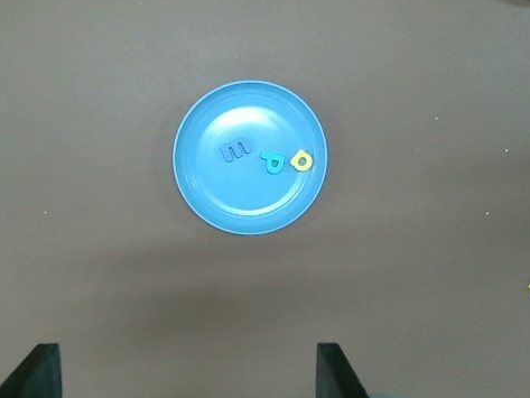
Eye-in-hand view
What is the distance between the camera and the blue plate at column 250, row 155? 57.3 centimeters.
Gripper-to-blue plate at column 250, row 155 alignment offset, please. Right: 5.3 centimeters and up: 7.0 centimeters.
